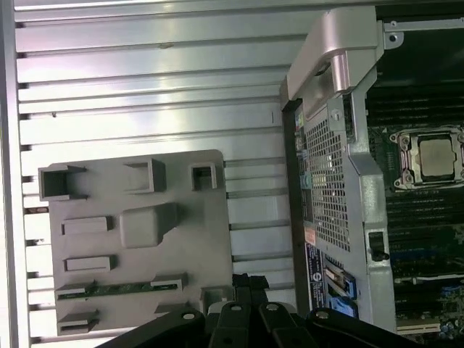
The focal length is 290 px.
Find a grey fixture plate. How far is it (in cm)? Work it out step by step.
Pixel: (196, 240)
Opposite edges: (51, 250), (228, 228)
Apparent size = √((228 - 51)² + (250 - 228)²) = 178 px
True size ≈ 21.8 cm
Depth = focal length · true size / apparent size = 290 · 21.8 / 178 = 35.5 cm
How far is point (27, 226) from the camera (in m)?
0.355
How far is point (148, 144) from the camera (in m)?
0.363
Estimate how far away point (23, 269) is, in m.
0.354
